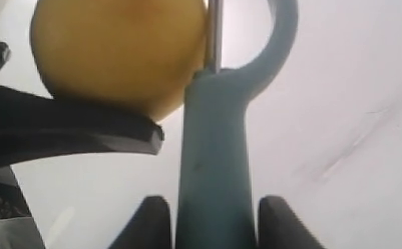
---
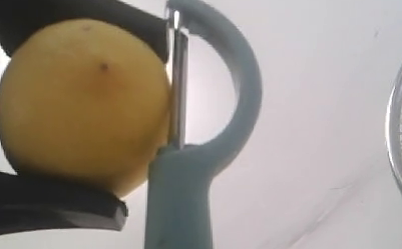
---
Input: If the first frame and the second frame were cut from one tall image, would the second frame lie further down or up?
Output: up
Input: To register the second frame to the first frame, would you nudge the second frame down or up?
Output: up
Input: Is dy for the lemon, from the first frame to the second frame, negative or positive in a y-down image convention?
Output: positive
